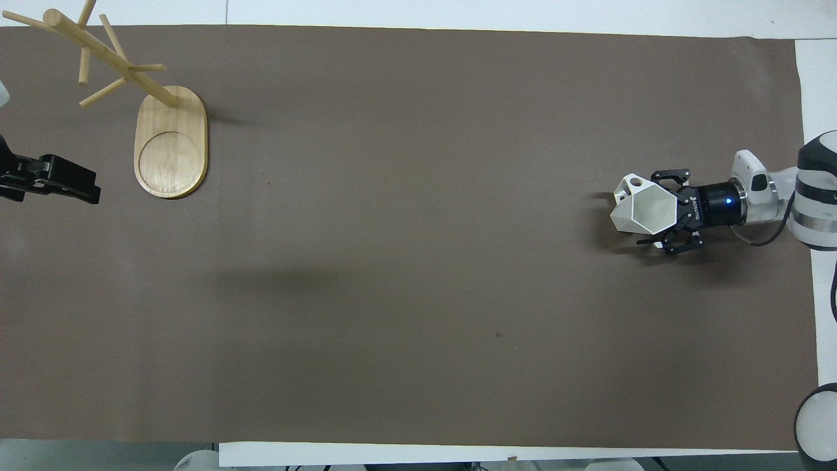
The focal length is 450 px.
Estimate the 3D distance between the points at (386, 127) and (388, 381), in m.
0.48
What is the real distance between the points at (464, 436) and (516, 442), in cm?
9.5
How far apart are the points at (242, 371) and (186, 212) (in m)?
0.32
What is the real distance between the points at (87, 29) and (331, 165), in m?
0.41
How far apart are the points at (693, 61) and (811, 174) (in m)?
0.34
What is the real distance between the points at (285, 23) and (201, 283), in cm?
53.4
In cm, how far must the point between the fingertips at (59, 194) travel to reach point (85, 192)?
8.8
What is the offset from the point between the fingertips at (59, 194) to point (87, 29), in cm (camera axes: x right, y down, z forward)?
-2.7, -23.9, 8.2
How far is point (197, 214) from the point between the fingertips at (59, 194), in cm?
30.7
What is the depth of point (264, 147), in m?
0.87
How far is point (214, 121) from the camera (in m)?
0.86
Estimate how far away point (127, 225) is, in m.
0.85
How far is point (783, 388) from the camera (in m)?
0.83
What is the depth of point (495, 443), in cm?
81.7
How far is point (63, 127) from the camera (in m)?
0.88
